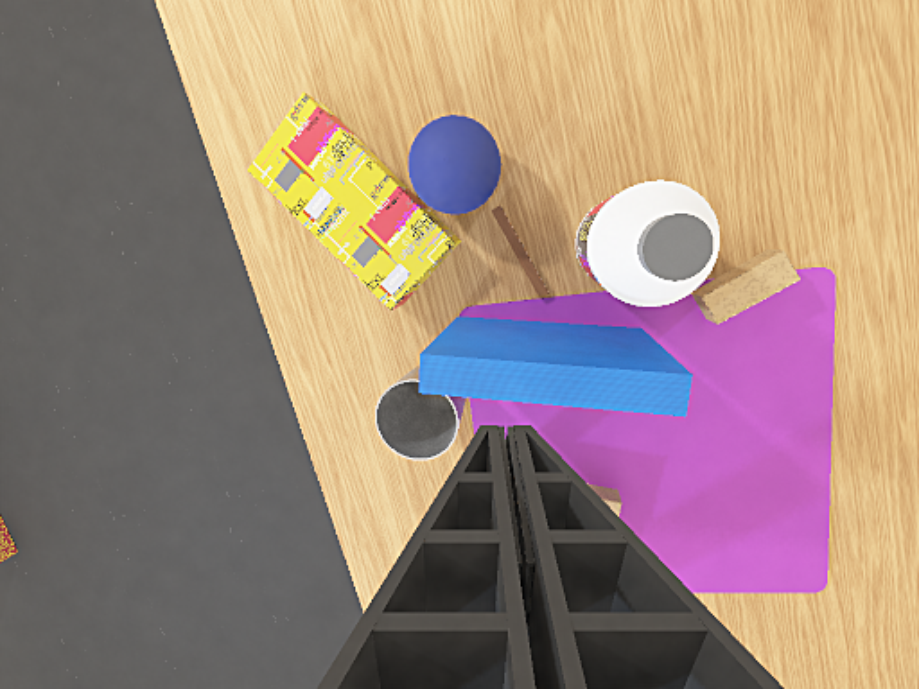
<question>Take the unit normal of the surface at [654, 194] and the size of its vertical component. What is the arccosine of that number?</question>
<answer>57°</answer>
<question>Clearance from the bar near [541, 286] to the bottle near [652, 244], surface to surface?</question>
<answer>3.2 cm</answer>
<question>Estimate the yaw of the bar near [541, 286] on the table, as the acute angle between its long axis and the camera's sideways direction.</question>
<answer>59°</answer>
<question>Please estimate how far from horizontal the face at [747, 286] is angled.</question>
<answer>1°</answer>
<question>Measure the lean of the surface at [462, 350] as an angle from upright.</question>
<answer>2°</answer>
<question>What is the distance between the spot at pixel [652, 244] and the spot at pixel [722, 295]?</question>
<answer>15.6 cm</answer>
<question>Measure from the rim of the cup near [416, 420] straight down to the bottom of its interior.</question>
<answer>8.2 cm</answer>
